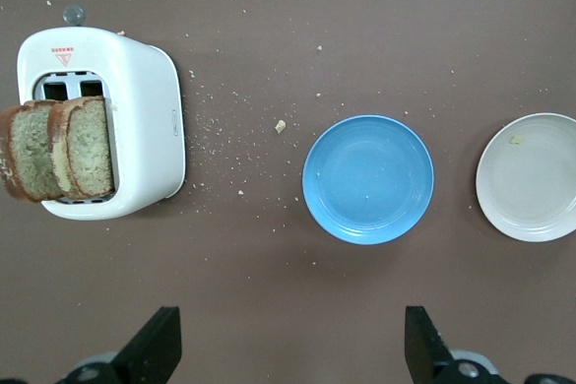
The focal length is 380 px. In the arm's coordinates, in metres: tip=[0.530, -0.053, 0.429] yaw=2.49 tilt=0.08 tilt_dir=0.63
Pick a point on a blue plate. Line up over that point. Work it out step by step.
Blue plate: pixel (368, 166)
Where the gripper would land: (317, 166)
Error right in the picture ≈ 0.078 m
Error up in the picture ≈ -0.003 m
Picture right, in the arm's axes = (cos(yaw), sin(yaw)) = (cos(2.49), sin(2.49)) = (-0.795, 0.606)
Picture up, in the arm's axes = (-sin(yaw), cos(yaw)) = (-0.606, -0.795)
Move = error right * picture right + error up * picture up = 0.078 * (-0.795, 0.606) + (-0.003) * (-0.606, -0.795) = (-0.060, 0.050) m
New position = tip + move = (0.530, -0.053) + (-0.060, 0.050) = (0.470, -0.003) m
Length of the move = sqrt((-0.060)^2 + 0.050^2) = 0.078 m
Already lined up (within 0.02 m)? 0.078 >= 0.02, so no
